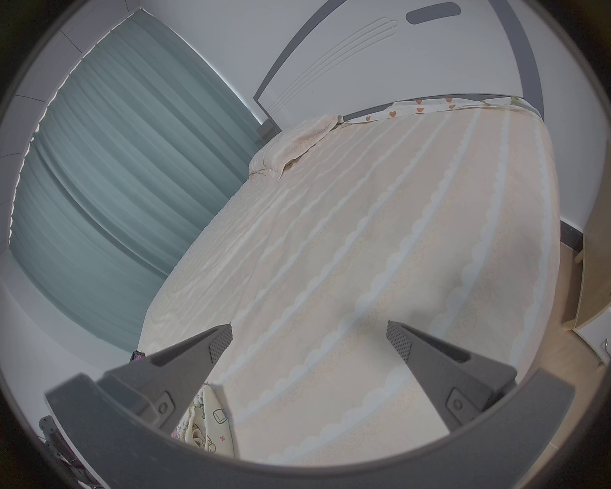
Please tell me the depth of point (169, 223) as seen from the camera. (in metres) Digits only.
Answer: 1.251
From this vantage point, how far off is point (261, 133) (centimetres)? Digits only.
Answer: 132.7
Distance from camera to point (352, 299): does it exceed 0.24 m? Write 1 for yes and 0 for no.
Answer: 0
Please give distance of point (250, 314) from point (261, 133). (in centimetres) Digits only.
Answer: 159.8
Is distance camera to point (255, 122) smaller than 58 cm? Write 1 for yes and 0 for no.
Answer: 0
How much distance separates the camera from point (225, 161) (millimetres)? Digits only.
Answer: 1324
